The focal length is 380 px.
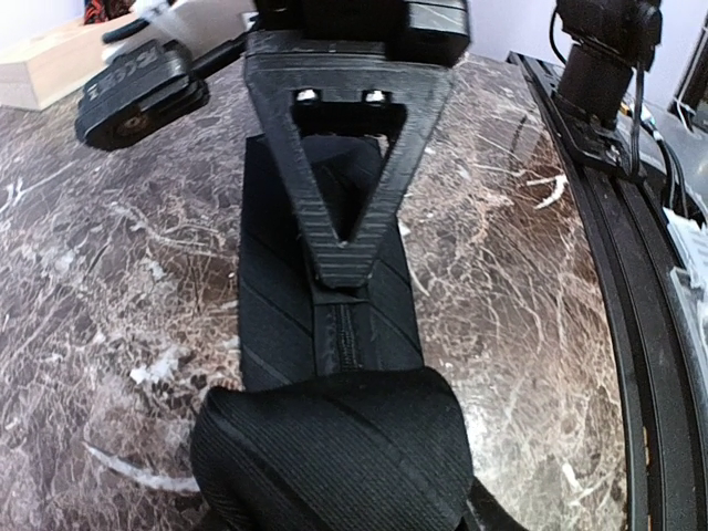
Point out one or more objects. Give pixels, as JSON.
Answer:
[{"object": "tie", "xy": [278, 321]}]

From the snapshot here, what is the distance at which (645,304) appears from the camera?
14.8 cm

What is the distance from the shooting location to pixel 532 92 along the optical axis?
0.326 meters

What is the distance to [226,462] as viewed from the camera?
63 millimetres

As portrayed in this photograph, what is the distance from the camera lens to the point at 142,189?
0.178 metres

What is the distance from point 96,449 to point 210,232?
101 millimetres

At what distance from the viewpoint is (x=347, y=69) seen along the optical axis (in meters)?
0.104

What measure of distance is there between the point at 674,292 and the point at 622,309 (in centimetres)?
5.2

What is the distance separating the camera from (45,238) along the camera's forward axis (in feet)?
0.496

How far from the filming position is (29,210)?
0.164 meters

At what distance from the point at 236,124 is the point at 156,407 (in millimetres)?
184

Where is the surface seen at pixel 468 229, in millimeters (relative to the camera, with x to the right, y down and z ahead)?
(59, -18, 173)

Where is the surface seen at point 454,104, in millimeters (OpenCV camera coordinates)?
(87, -129, 273)

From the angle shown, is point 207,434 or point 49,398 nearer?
point 207,434

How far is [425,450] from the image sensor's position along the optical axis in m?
0.060

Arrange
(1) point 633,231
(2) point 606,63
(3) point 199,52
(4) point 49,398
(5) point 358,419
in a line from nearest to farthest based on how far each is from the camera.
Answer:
(5) point 358,419, (4) point 49,398, (3) point 199,52, (1) point 633,231, (2) point 606,63

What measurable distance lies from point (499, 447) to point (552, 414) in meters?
0.025

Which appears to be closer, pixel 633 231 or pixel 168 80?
pixel 168 80
